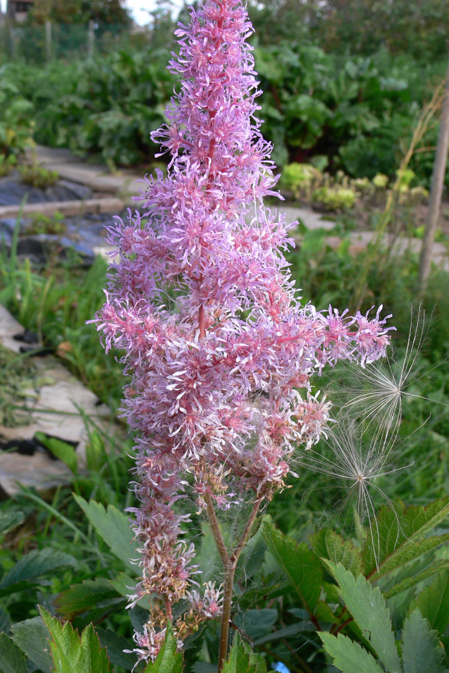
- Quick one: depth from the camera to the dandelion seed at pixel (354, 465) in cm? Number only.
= 29.7
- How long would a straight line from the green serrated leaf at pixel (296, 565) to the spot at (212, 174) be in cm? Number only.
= 13.2
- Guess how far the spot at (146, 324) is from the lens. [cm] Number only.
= 28.0
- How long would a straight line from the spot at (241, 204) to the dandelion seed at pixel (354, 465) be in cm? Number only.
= 9.2
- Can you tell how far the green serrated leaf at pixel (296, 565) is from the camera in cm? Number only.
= 30.5
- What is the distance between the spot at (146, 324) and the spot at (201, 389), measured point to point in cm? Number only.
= 2.6
